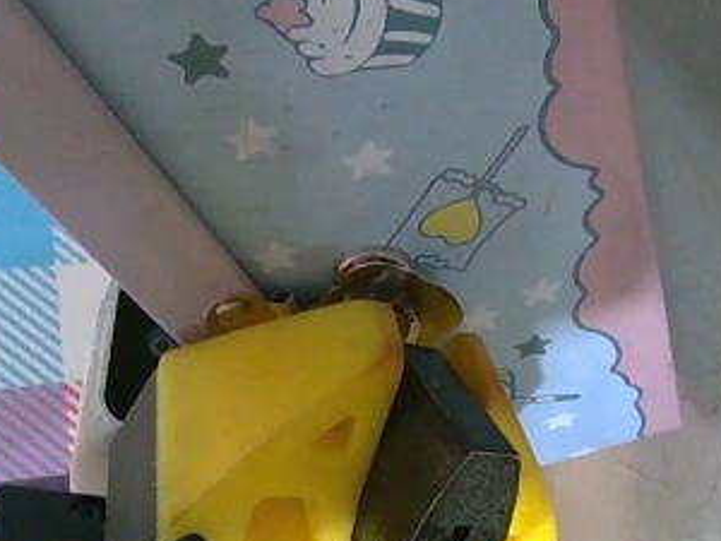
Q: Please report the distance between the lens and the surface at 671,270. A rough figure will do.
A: The estimated depth of the surface at 671,270 from the camera is 21 cm.
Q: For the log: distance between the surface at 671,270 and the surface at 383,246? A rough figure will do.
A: A string stretched from the surface at 671,270 to the surface at 383,246 would measure 10 cm.
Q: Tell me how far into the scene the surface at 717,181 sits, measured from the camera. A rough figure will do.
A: In camera coordinates, the surface at 717,181 has a depth of 19 cm.
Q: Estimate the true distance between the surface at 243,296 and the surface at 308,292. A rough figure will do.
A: The distance separating the surface at 243,296 and the surface at 308,292 is roughly 1 cm.
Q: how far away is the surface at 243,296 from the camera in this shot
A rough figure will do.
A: The surface at 243,296 has a depth from the camera of 14 cm.
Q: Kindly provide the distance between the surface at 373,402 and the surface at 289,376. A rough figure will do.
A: From the surface at 373,402 to the surface at 289,376 it is 1 cm.
